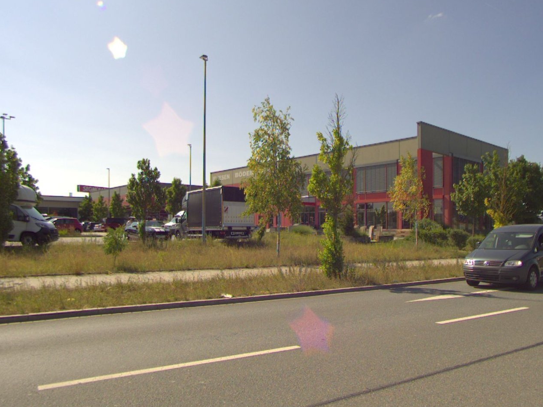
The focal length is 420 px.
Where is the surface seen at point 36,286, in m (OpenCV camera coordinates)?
(-5.20, 1.77, 9.14)

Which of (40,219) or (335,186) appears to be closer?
(335,186)

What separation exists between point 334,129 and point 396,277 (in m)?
4.73

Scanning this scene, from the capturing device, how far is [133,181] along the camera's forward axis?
22087 mm

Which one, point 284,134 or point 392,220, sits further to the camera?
point 392,220

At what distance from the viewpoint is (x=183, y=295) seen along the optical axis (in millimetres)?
8885

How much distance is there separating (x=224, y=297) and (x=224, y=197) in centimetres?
1638

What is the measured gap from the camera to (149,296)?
28.2ft

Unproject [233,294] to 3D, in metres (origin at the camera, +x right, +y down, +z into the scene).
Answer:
(-0.85, 1.94, 9.34)

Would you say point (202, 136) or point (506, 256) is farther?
point (202, 136)

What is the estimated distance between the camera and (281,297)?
9547 millimetres

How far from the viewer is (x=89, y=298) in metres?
8.39

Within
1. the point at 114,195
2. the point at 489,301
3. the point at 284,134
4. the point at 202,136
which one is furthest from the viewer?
the point at 114,195

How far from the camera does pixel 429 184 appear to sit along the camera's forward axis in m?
45.1

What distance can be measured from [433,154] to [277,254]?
37.1 meters

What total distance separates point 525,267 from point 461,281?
174cm

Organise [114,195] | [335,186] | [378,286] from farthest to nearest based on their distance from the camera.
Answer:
1. [114,195]
2. [335,186]
3. [378,286]

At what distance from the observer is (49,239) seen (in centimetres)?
2055

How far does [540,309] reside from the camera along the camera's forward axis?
8.16m

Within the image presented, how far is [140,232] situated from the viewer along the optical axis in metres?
22.5

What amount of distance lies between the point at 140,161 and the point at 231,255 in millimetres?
8591

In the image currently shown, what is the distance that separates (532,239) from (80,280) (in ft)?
43.8

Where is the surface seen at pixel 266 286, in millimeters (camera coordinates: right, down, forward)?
(-135, 1928, 10191)
